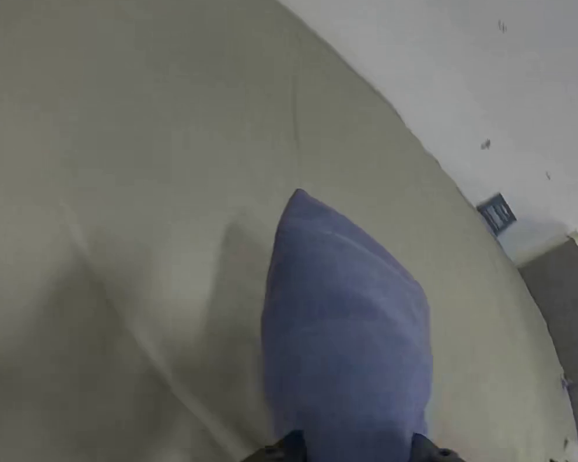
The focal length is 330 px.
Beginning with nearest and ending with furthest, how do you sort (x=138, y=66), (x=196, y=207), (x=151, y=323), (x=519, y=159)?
(x=151, y=323)
(x=196, y=207)
(x=138, y=66)
(x=519, y=159)

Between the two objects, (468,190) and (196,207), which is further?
(468,190)

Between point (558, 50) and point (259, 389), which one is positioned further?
point (558, 50)

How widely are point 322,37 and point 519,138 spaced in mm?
773

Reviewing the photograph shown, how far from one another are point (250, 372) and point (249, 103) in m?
0.288

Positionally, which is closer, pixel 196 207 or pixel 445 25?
pixel 196 207

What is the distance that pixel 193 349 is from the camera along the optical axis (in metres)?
0.172

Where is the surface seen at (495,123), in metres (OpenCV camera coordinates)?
(0.699, -0.420, 0.994)

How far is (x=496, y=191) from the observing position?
115.0cm

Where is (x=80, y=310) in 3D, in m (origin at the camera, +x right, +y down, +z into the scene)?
(-0.107, 0.033, 0.145)

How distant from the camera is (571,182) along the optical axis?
3.349 ft

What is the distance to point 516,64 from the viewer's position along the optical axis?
0.846 meters

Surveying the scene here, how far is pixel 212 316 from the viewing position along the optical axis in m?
0.193

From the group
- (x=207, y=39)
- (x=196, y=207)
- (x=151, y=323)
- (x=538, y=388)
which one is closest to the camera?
(x=151, y=323)

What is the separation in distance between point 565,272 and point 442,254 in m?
0.962

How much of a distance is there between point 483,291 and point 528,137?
2.487ft

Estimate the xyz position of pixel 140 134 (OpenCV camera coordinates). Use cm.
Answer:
(-11.2, -7.5, 23.3)

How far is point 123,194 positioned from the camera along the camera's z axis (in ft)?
0.649

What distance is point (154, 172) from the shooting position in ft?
0.731

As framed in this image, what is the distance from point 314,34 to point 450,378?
0.945 metres

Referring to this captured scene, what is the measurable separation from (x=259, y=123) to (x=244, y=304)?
0.701 ft

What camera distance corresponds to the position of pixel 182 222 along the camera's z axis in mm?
216

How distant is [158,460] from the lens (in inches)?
4.92
